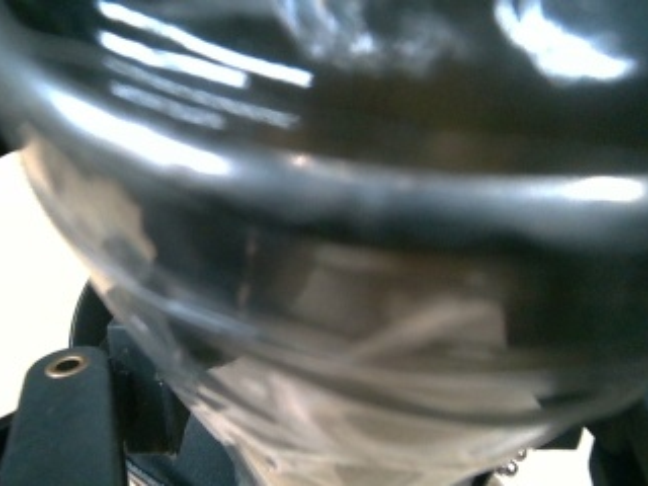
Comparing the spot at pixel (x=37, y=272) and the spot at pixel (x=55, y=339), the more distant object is the spot at pixel (x=37, y=272).
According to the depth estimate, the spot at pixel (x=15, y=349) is 26.0 centimetres from the camera.
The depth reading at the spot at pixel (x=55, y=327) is 27.2 centimetres.
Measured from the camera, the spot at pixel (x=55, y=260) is 32.2 centimetres away.
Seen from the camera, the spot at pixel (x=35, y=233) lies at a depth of 34.7 centimetres.
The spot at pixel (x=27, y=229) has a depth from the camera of 35.1 centimetres.
